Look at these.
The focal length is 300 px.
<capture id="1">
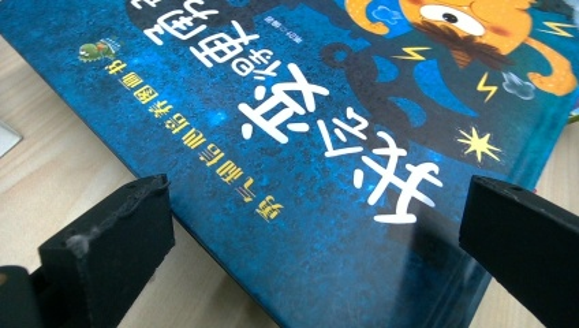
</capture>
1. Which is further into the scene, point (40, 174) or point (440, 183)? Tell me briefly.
Point (40, 174), I'd say.
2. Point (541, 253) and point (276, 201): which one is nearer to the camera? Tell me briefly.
Point (541, 253), I think.
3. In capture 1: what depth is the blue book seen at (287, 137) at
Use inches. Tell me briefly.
About 4.1 inches.
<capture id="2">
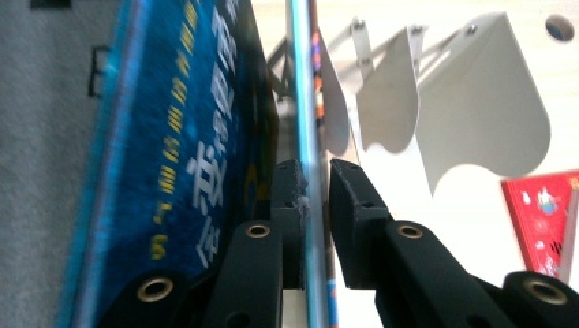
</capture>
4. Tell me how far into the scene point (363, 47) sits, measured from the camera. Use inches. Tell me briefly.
10.7 inches.
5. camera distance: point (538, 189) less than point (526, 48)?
Yep.
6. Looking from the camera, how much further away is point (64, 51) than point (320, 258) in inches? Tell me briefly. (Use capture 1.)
1.3 inches more distance.
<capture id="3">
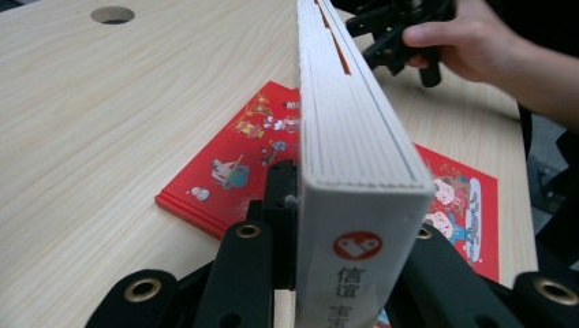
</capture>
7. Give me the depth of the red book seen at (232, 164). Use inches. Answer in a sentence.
It's 9.4 inches away.
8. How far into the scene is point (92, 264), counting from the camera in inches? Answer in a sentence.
The camera is 7.3 inches from point (92, 264).
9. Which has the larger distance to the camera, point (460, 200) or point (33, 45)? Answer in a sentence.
Point (33, 45) is farther.
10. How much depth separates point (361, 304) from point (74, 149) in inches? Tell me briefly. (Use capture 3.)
6.7 inches.
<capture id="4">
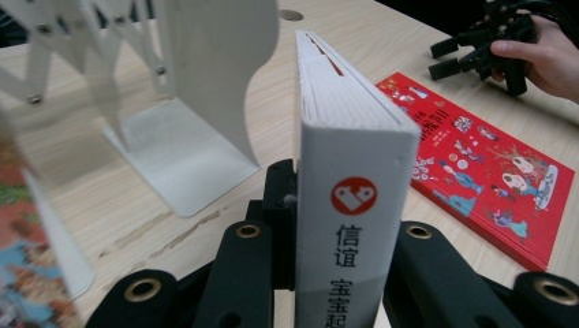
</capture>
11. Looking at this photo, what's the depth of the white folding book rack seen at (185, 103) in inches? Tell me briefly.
About 12.8 inches.
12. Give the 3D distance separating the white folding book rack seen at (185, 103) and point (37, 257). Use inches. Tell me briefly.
Somewhere around 7.7 inches.
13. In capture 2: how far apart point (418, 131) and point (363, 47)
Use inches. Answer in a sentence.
That's roughly 6.6 inches.
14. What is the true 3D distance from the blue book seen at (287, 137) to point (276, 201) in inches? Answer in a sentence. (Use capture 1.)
The distance is about 1.0 inches.
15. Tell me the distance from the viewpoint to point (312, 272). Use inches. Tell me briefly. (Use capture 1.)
Roughly 3.3 inches from the viewpoint.
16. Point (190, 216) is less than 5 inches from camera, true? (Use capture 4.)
Nope.
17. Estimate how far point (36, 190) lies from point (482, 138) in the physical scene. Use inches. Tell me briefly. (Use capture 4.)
Estimated: 17.7 inches.
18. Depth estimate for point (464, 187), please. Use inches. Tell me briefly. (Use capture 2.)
About 15.2 inches.
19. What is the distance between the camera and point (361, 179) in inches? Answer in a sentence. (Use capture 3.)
It's roughly 1.9 inches from the lens.
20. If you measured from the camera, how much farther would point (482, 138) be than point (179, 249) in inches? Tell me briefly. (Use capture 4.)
Roughly 5.4 inches farther from the camera.
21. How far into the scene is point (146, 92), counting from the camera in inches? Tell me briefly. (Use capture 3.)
Looks like 11.7 inches.
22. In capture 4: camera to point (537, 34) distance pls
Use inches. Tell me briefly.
16.1 inches or so.
